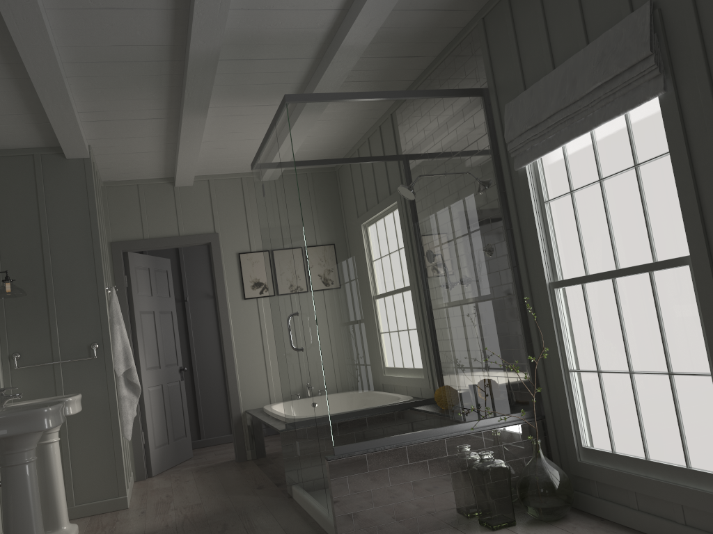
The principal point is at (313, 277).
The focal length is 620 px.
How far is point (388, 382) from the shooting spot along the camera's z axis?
3226mm

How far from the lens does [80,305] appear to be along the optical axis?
15.3ft

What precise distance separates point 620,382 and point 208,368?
5060mm

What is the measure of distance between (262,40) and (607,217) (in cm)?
209

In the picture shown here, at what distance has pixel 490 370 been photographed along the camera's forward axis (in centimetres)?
338

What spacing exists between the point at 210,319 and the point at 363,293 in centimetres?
422

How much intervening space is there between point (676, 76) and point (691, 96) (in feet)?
0.36

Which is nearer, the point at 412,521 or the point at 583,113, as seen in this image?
the point at 583,113

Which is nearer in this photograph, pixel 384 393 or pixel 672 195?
pixel 672 195

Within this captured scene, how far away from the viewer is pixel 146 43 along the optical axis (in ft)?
11.1

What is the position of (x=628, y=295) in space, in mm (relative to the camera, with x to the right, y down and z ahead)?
(1387, 82, 2710)

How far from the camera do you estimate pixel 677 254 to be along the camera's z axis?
8.13 ft

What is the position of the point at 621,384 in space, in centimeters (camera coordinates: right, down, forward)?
(141, 49, 281)

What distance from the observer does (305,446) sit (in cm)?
375

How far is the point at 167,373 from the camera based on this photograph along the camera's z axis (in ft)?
20.2

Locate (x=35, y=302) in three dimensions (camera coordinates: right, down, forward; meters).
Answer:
(-2.07, 0.19, 4.58)

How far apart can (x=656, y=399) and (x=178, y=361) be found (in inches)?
188

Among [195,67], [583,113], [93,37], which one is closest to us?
[583,113]

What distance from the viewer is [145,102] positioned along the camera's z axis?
4.16 meters

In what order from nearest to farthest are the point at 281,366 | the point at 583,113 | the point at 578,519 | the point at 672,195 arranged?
the point at 672,195
the point at 583,113
the point at 578,519
the point at 281,366

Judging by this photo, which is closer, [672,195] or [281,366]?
[672,195]

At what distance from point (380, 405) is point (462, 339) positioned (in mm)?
593

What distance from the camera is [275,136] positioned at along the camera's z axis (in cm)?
362
